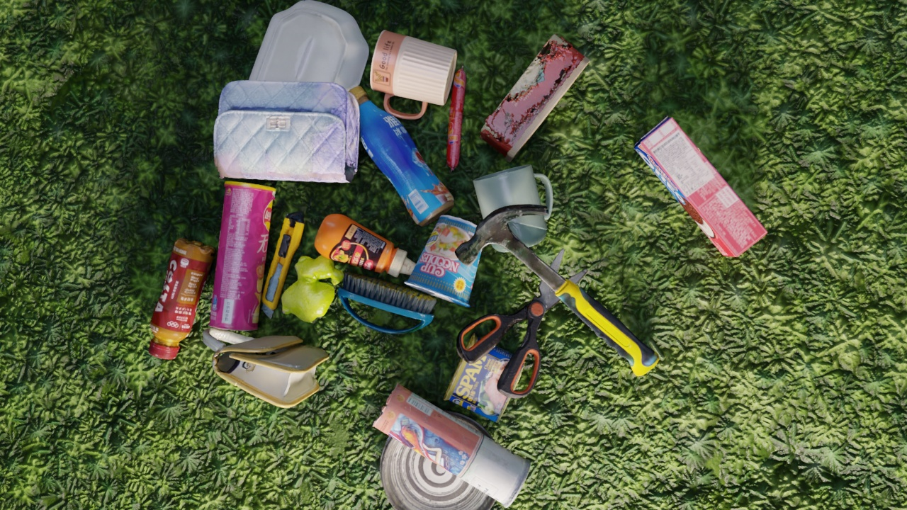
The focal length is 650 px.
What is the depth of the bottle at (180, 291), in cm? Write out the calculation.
Edge pixels: (196, 241), (161, 358)
Real size across the line of sight ~ 18.1 cm
Apparent size = sqrt((196 - 161)**2 + (358 - 241)**2) = 122 px
Distance = focal length * real size / apparent size = 650 * 18.1 / 122 = 96.4 cm
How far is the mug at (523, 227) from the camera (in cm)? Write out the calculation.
Edge pixels: (529, 164), (529, 247)
Real size across the line of sight ~ 11.6 cm
Apparent size = 247 - 164 = 83 px
Distance = focal length * real size / apparent size = 650 * 11.6 / 83 = 90.8 cm
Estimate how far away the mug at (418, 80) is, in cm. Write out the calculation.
Edge pixels: (370, 68), (450, 89)
Real size across the line of sight ~ 11.7 cm
Apparent size = sqrt((450 - 370)**2 + (89 - 68)**2) = 83 px
Distance = focal length * real size / apparent size = 650 * 11.7 / 83 = 91.6 cm
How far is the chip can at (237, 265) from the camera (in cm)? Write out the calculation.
Edge pixels: (249, 183), (233, 330)
Real size across the line of sight ~ 21.5 cm
Apparent size = sqrt((249 - 233)**2 + (330 - 183)**2) = 148 px
Distance = focal length * real size / apparent size = 650 * 21.5 / 148 = 94.4 cm
